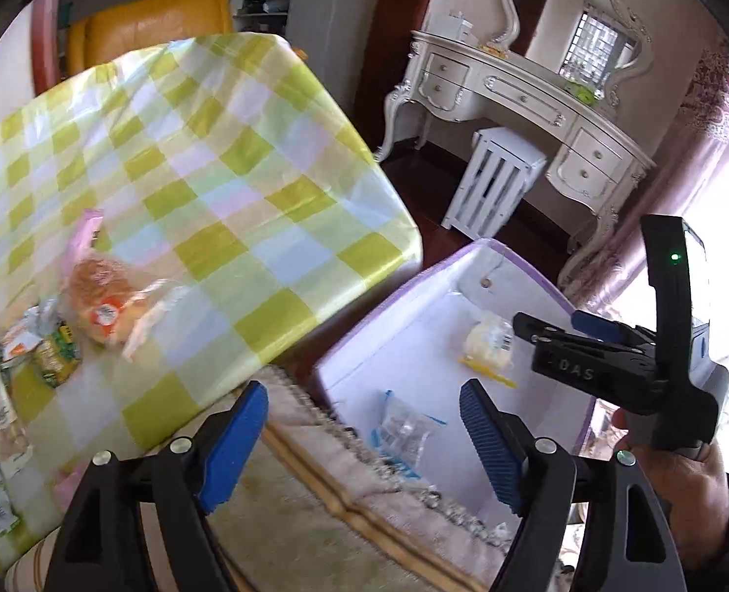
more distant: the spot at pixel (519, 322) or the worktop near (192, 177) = The worktop near (192, 177).
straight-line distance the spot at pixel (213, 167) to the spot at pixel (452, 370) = 40.2 cm.
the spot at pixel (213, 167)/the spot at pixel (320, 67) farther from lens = The spot at pixel (320, 67).
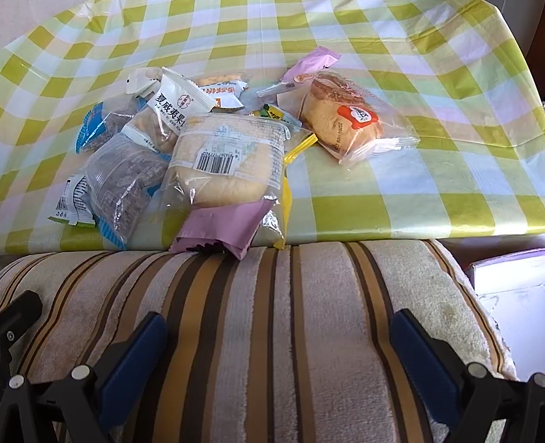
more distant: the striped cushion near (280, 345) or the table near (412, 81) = The table.
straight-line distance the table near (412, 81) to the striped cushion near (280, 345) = 37.4 cm.
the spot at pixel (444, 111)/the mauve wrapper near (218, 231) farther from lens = The spot at pixel (444, 111).
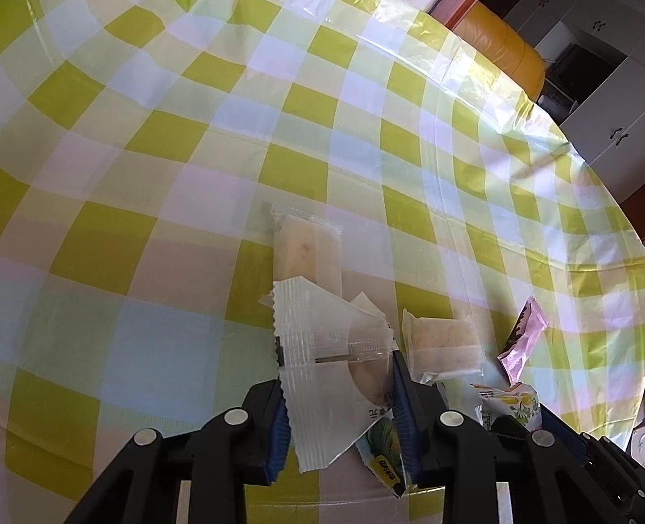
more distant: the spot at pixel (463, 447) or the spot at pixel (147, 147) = The spot at pixel (147, 147).
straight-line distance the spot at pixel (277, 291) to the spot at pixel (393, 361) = 4.7 cm.
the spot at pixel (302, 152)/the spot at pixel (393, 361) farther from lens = The spot at pixel (302, 152).
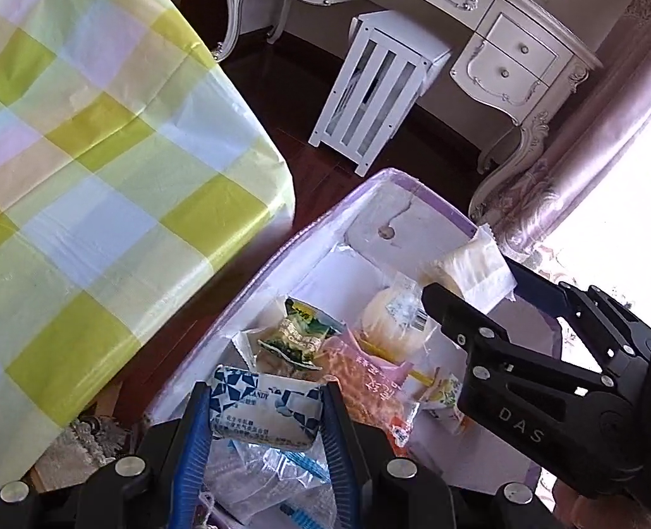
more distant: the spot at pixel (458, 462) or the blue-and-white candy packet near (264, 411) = The spot at pixel (458, 462).
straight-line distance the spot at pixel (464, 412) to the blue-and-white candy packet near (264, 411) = 8.2 cm.
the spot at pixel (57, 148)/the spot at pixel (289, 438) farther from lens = The spot at pixel (57, 148).
